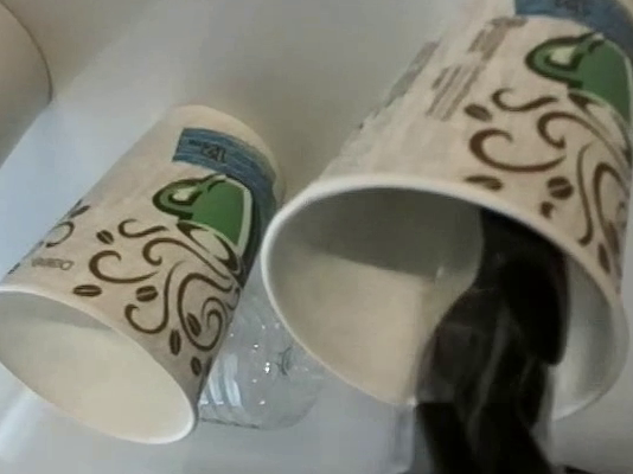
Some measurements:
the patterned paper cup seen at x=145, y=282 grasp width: 2.7 in.
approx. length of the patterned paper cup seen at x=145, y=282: 4.9 in.
